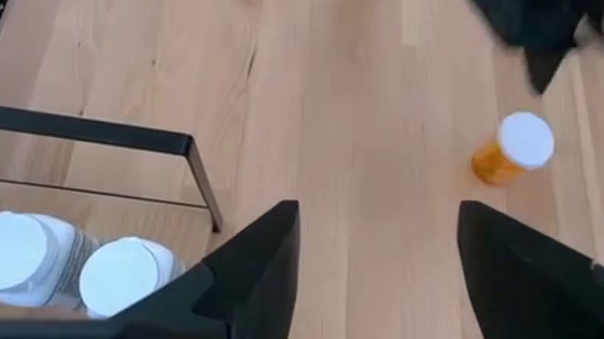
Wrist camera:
Horizontally speaking, is the orange bottle near (511,148) right of the tool tip? Answer: Yep
I need the approach-axis distance from the fingertips to the orange bottle near (511,148). [mm] Leave out the unit. Answer: 256
